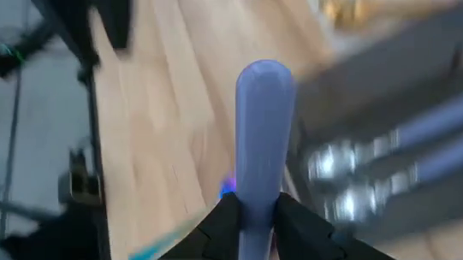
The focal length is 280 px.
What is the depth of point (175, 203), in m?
0.336
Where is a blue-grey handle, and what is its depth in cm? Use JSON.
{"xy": [265, 84], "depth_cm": 7.8}
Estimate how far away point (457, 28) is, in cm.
26.1
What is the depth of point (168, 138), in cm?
37.6
